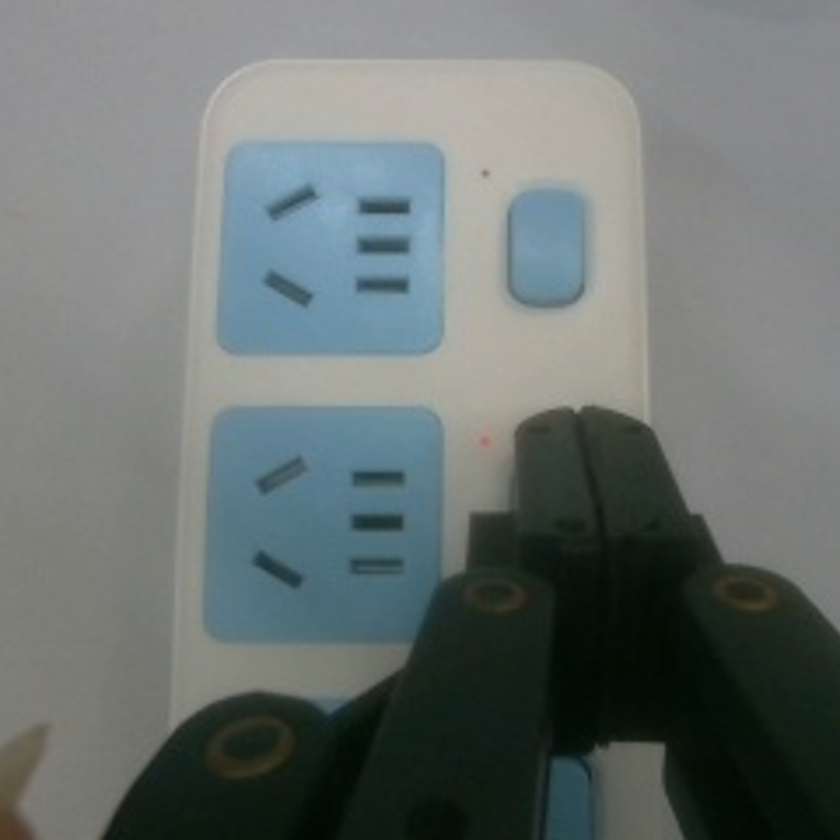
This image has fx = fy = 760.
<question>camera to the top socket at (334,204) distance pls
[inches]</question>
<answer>5</answer>
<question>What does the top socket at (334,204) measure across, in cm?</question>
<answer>3</answer>
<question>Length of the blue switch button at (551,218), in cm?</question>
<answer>2</answer>
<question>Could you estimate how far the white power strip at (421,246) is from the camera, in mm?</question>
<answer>117</answer>
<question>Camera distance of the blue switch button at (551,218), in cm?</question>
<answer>12</answer>
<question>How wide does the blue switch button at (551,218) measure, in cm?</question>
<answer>1</answer>
